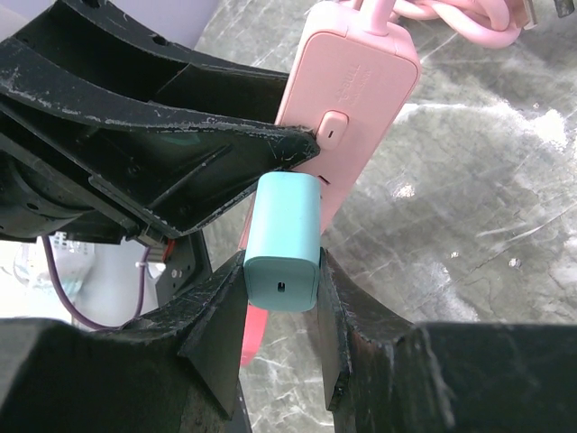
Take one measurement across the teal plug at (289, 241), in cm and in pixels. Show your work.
Physical size: about 2.6 cm
Edges: (248, 240), (319, 243)
Size in pixels = sqrt((319 - 248)^2 + (243 - 240)^2) = 71 px
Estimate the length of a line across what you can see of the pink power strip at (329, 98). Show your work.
Physical size: about 4.4 cm
Edges: (289, 74), (384, 132)
Size in pixels = sqrt((384 - 289)^2 + (132 - 74)^2) = 111 px
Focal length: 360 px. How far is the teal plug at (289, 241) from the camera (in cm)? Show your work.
Distance = focal length * physical size / size in pixels = 360 * 2.6 / 71 = 13.2 cm
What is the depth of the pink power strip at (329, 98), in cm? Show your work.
Distance = focal length * physical size / size in pixels = 360 * 4.4 / 111 = 14.3 cm
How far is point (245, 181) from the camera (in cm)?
16.5
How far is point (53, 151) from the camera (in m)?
0.150
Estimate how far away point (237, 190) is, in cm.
16.7
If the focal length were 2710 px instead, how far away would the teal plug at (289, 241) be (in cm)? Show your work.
Distance = focal length * physical size / size in pixels = 2710 * 2.6 / 71 = 99.2 cm
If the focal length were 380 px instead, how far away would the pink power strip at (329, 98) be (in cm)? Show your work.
Distance = focal length * physical size / size in pixels = 380 * 4.4 / 111 = 15.1 cm
